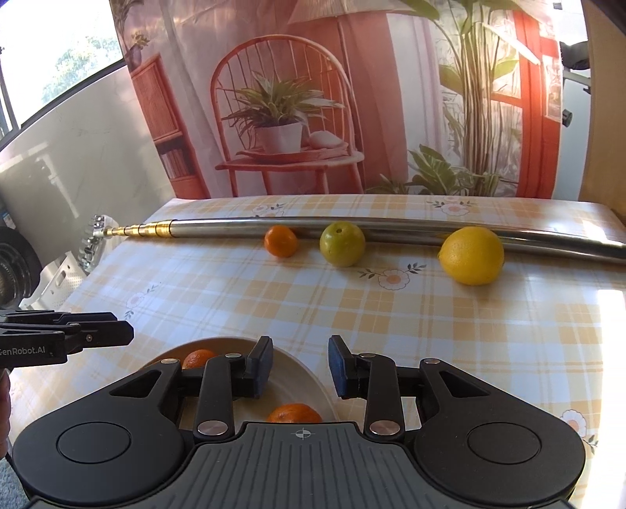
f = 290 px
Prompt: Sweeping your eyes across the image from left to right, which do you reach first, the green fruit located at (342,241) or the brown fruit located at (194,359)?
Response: the brown fruit

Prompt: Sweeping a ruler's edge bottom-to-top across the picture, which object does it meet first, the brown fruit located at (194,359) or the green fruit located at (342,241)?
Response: the brown fruit

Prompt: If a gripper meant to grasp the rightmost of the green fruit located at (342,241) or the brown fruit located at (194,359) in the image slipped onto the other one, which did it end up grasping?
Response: the brown fruit

